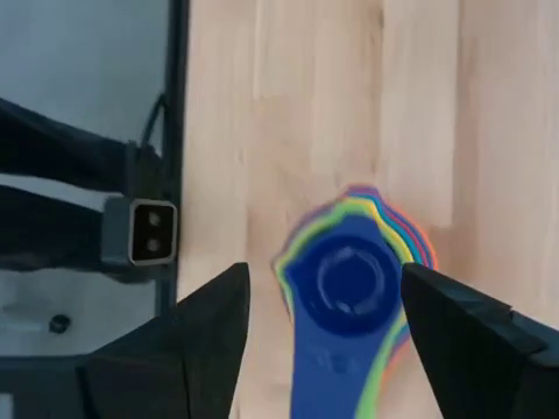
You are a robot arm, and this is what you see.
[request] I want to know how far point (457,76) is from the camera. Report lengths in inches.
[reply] 9.1 in
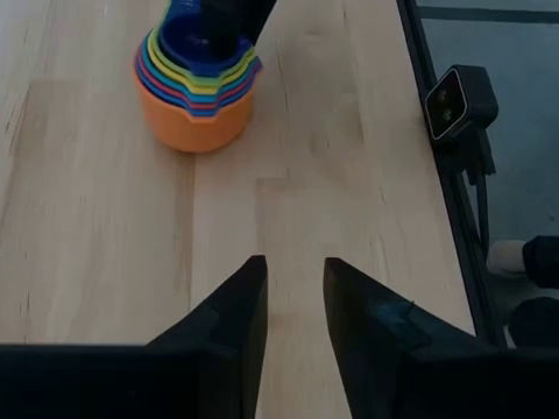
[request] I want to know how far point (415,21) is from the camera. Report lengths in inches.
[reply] 15.0 in
